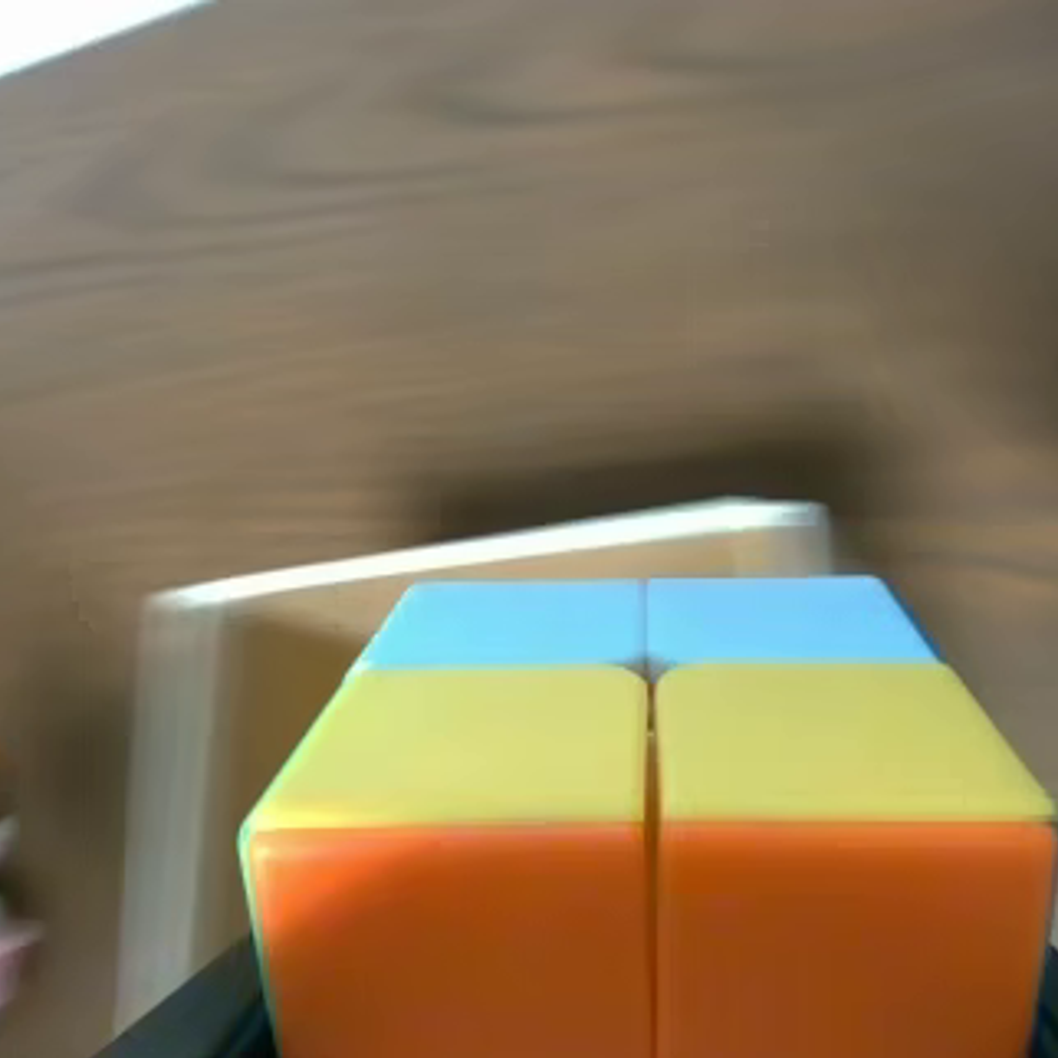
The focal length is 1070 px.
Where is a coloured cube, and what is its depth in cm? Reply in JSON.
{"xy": [441, 836], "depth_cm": 6.6}
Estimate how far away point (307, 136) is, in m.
0.483
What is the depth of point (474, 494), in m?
0.411
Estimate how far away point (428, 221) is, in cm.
44.6
